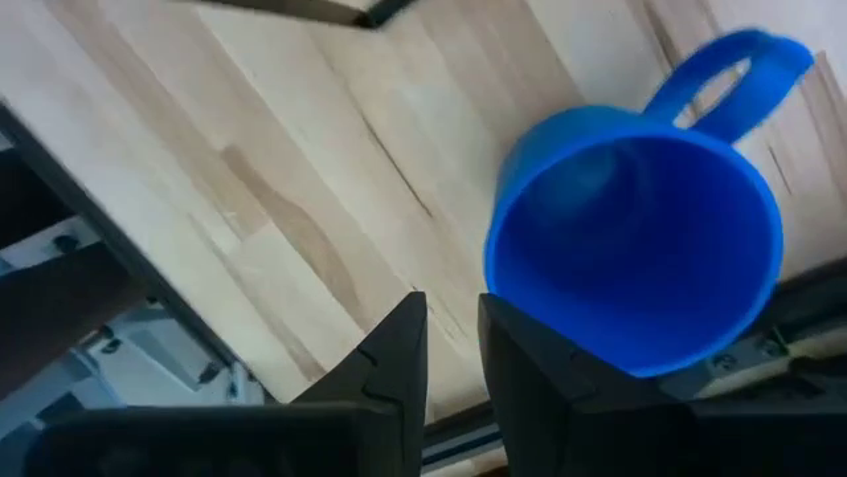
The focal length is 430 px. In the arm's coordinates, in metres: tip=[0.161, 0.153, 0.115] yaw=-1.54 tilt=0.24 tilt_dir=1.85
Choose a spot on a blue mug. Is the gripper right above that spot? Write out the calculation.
Blue mug: at (635, 239)
Going straight down, the gripper lands at: (498, 180)
Error right in the picture: about 0.064 m
Error up in the picture: about -0.018 m
Picture right, in the arm's axes = (cos(yaw), sin(yaw)) = (cos(-1.54), sin(-1.54)) = (0.031, -1.000)
Picture up, in the arm's axes = (-sin(yaw), cos(yaw)) = (1.000, 0.031)
Move = error right * picture right + error up * picture up = 0.064 * (0.031, -1.000) + (-0.018) * (1.000, 0.031) = (-0.016, -0.065) m
Target = tip + move = (0.161, 0.153) + (-0.016, -0.065) = (0.145, 0.088) m
Length of the move = sqrt((-0.016)^2 + (-0.065)^2) = 0.067 m
Lined up (within 0.02 m)? 0.067 >= 0.02, so no
